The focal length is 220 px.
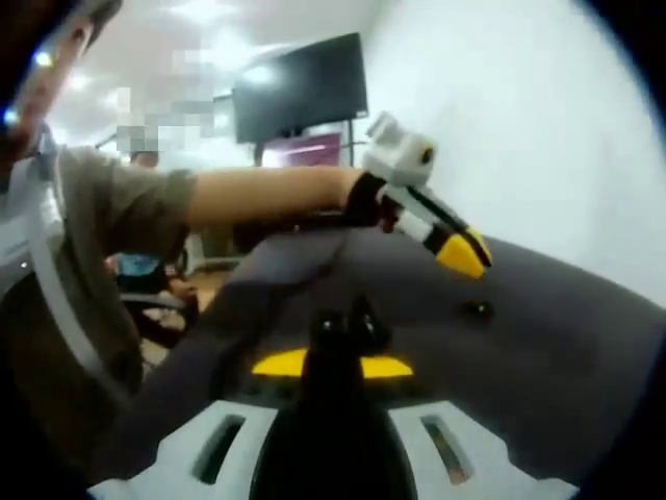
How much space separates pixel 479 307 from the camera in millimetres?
182

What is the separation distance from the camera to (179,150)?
7.356ft

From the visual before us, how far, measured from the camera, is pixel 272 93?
0.719m

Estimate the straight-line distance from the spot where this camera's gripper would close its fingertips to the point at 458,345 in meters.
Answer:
0.087

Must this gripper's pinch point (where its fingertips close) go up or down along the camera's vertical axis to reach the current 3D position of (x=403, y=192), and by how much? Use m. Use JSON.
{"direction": "up", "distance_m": 0.120}

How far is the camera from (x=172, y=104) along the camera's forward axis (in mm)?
1899

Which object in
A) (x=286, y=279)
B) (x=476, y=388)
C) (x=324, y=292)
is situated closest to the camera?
(x=476, y=388)

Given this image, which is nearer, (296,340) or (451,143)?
(296,340)

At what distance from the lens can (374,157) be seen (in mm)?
224

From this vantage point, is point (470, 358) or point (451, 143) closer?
point (470, 358)

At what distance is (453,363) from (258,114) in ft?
3.361

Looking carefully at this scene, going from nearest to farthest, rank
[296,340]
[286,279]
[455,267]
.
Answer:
[296,340] → [455,267] → [286,279]

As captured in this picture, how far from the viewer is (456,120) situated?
642 millimetres

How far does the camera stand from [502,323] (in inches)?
5.97

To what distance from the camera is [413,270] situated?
31.3 centimetres

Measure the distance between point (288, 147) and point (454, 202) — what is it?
2.346 feet

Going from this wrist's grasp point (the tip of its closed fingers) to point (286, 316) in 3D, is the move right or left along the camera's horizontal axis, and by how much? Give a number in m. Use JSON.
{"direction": "left", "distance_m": 0.054}

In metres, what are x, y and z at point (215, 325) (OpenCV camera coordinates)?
(-0.108, 0.069, 0.175)

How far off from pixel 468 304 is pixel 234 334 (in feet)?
0.742

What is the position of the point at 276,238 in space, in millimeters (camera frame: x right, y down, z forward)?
(-159, -38, 608)

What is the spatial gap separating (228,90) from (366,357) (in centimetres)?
337.2

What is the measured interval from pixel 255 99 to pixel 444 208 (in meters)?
0.945

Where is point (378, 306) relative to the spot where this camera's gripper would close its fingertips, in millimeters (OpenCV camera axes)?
(34, 0, 83)

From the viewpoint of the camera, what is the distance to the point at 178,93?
6.057ft

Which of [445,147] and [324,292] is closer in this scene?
[324,292]

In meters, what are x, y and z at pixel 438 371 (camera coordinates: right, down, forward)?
(0.068, 0.077, 0.115)

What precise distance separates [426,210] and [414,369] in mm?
153
